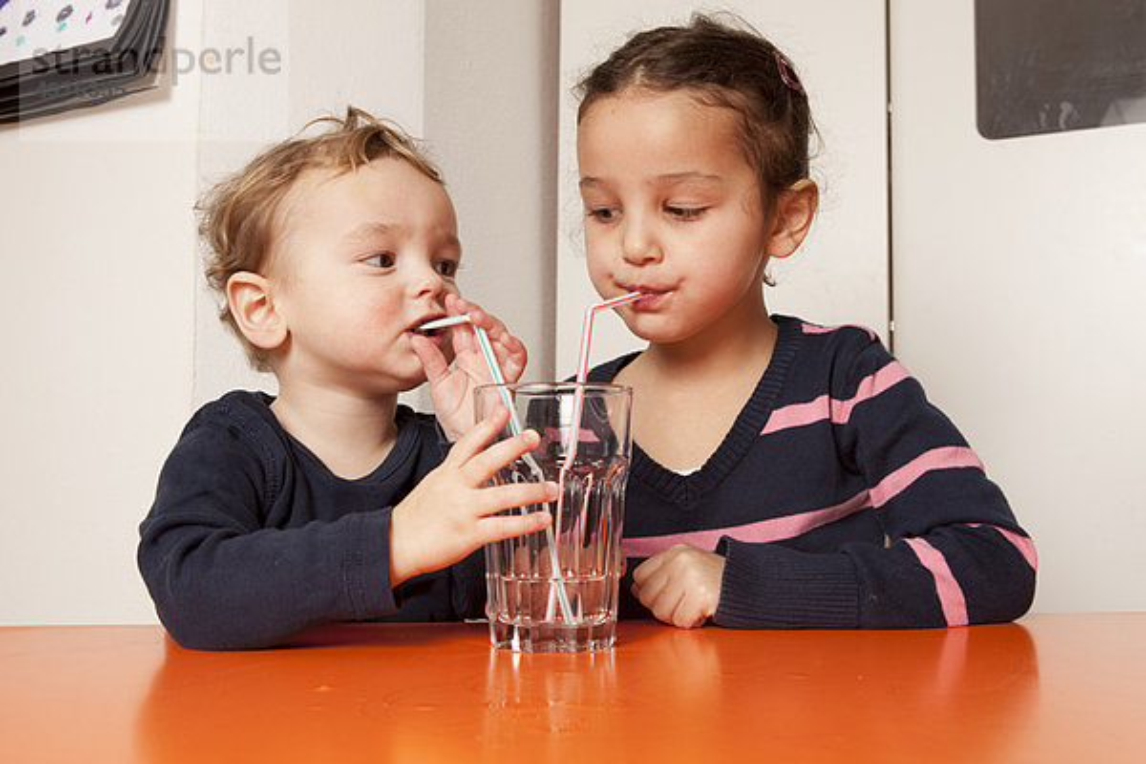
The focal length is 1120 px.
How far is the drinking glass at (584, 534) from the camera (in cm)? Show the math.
Edge pixels: (553, 383), (553, 652)
Physical span ≈ 17.3 cm
Apparent span = 652 − 383 = 269 px
Distance = focal length × physical span / apparent span = 1120 × 17.3 / 269 = 72.0 cm
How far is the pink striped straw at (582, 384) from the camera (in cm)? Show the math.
Edge pixels: (638, 292), (561, 478)
Physical span ≈ 12.6 cm
Apparent span = √((638 − 561)² + (478 − 292)²) = 201 px
Distance = focal length × physical span / apparent span = 1120 × 12.6 / 201 = 70.2 cm
